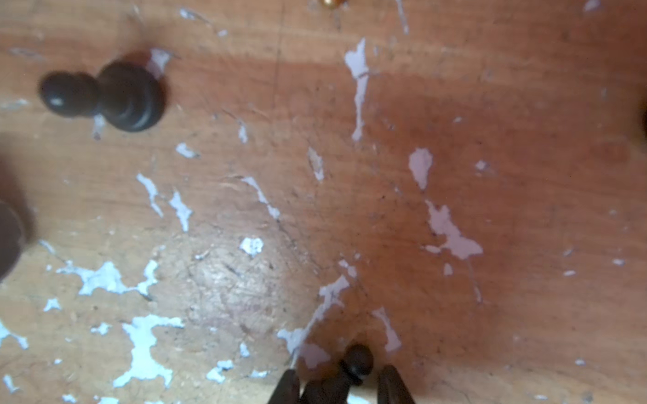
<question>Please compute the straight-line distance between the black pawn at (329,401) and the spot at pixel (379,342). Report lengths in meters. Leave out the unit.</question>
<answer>0.021</answer>
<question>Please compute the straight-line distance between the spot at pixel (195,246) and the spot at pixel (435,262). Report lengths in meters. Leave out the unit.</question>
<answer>0.070</answer>
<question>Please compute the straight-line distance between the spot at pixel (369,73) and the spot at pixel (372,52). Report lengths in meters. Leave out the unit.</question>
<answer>0.005</answer>
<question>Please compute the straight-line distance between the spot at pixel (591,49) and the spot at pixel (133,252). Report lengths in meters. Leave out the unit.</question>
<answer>0.131</answer>
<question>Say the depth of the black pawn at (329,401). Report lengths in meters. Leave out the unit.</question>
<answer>0.089</answer>
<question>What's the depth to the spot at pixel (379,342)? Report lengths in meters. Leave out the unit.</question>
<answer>0.094</answer>
